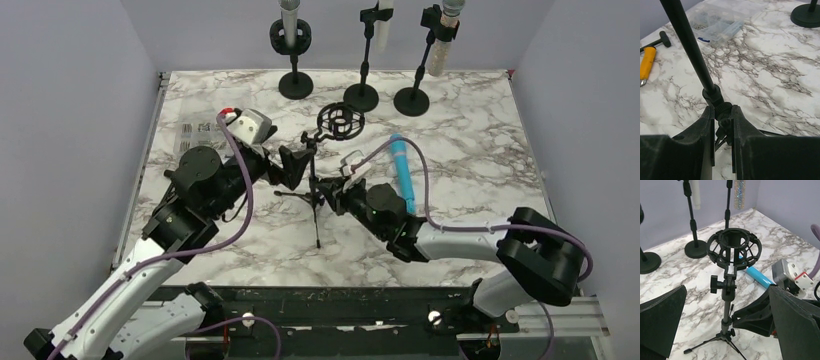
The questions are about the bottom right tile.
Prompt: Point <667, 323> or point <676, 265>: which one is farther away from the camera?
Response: As for point <667, 323> and point <676, 265>, the farther away is point <676, 265>.

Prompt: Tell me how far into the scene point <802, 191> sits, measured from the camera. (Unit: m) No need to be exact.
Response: From the lens, point <802, 191> is about 0.69 metres away.

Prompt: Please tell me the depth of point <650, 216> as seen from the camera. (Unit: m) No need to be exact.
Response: The z-distance from the camera to point <650, 216> is 0.58 metres.

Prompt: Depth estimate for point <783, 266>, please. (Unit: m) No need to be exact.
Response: Point <783, 266> is at a depth of 0.22 metres.

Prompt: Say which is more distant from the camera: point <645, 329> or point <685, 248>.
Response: For point <645, 329> versus point <685, 248>, the deeper object is point <685, 248>.

